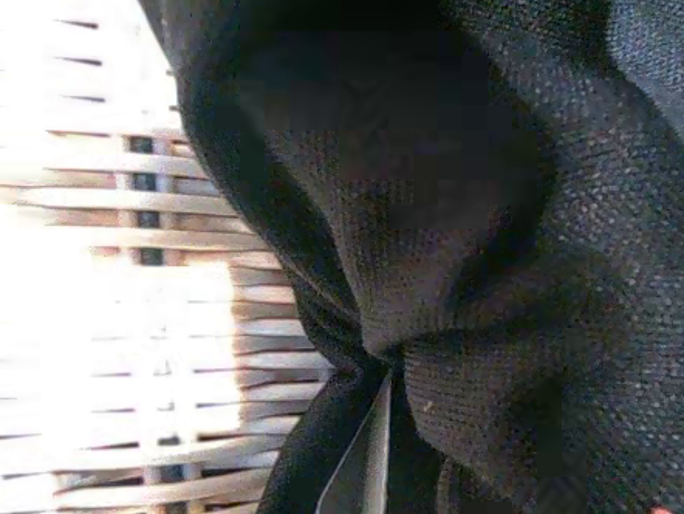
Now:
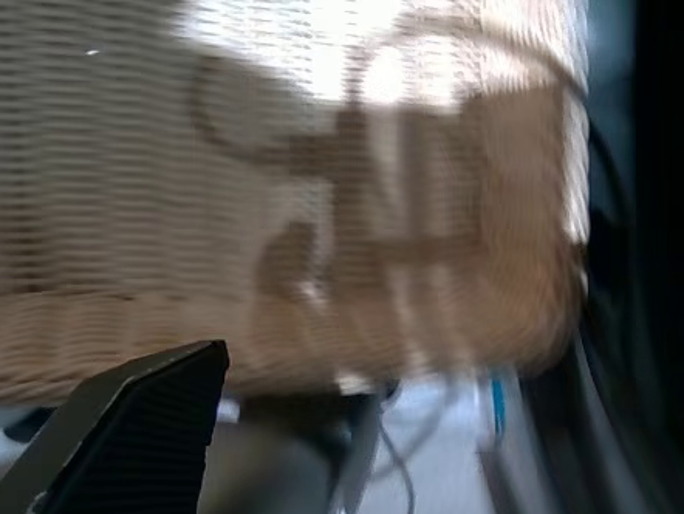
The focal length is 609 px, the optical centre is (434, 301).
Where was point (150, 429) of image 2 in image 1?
on the gripper
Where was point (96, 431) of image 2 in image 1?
on the gripper
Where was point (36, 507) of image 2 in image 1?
on the gripper
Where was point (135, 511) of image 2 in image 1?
on the gripper
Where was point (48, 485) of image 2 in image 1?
on the gripper
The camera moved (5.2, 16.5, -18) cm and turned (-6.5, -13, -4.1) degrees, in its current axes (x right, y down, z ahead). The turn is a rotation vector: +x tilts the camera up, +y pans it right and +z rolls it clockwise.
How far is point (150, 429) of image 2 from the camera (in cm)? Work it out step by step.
Match in image 1: it moves with the camera, so can't triangulate
Depth by eye ≈ 8.1 cm
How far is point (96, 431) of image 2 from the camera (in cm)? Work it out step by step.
Match in image 1: it moves with the camera, so can't triangulate
Depth by eye ≈ 7.1 cm
